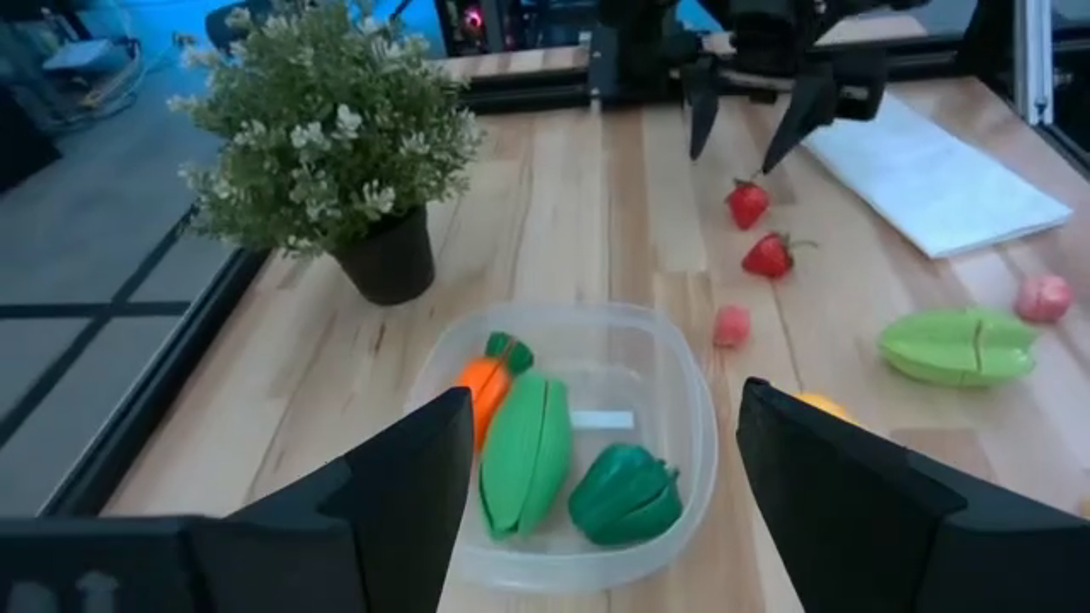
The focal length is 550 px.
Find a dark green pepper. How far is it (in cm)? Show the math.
Position in the image: (625, 501)
Opposite edges: (596, 543), (658, 460)
Size in the image = sqrt((658 - 596)^2 + (543 - 460)^2) = 104 px
Actual size ≈ 5.1 cm
Distance from the camera = focal length * actual size / size in the image = 550 * 5.1 / 104 = 27.0 cm
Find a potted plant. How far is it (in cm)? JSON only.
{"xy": [327, 104], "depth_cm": 31.6}
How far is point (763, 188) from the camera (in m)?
0.503
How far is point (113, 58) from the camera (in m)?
3.669
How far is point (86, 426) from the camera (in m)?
1.581
